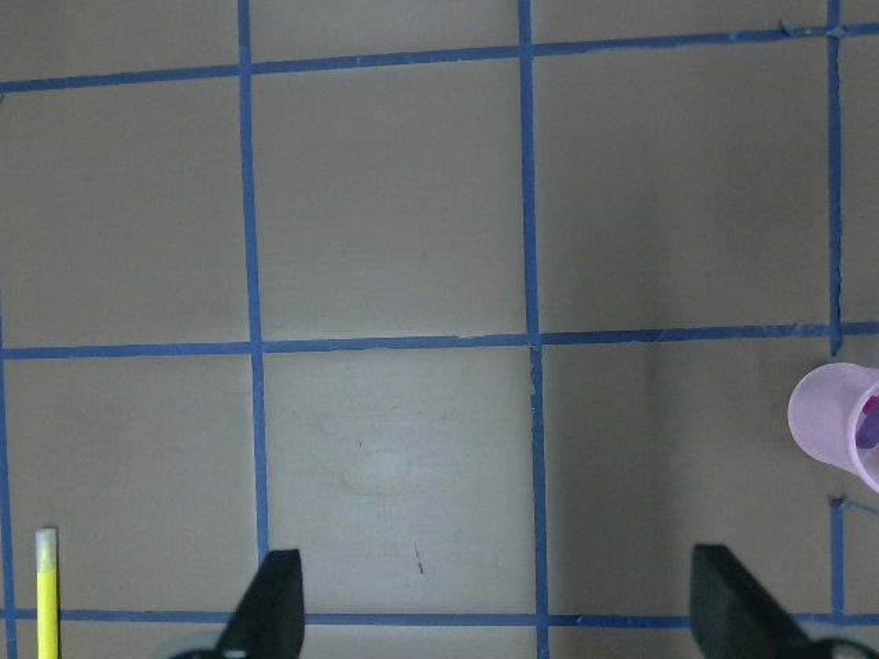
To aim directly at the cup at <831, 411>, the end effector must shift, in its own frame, down.
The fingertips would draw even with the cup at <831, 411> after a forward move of 289mm.
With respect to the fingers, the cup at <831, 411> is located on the right.
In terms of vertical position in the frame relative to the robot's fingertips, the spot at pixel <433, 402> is further up.
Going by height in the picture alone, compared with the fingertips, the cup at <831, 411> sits higher.
